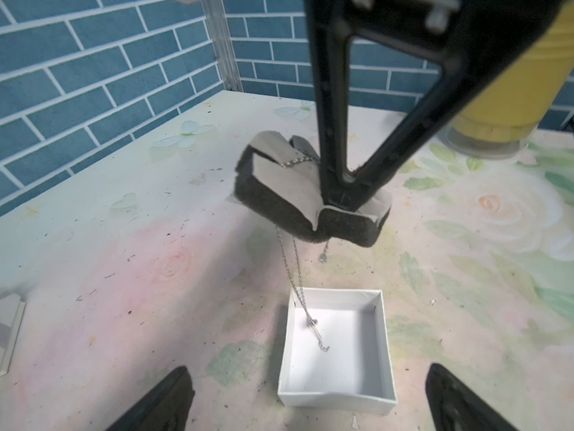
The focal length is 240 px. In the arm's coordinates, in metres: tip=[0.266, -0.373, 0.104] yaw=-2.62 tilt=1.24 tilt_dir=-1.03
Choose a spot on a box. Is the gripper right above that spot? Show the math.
Box: pixel (342, 378)
Going straight down, the gripper lands at: (316, 414)
Error right in the image ≈ 0.020 m
Error up in the image ≈ 0.020 m
Image right, in the arm's axes = (cos(yaw), sin(yaw)) = (cos(-2.62), sin(-2.62)) = (-0.867, -0.498)
Image up, in the arm's axes = (-sin(yaw), cos(yaw)) = (0.498, -0.867)
Move = error right × image right + error up × image up = 0.020 × (-0.867, -0.498) + 0.020 × (0.498, -0.867) = (-0.007, -0.027) m
Target = tip + move = (0.266, -0.373) + (-0.007, -0.027) = (0.259, -0.400) m
Distance to move = √((-0.007)² + (-0.027)²) = 0.028 m
Lined up (within 0.02 m)? 0.028 ≥ 0.02, so no
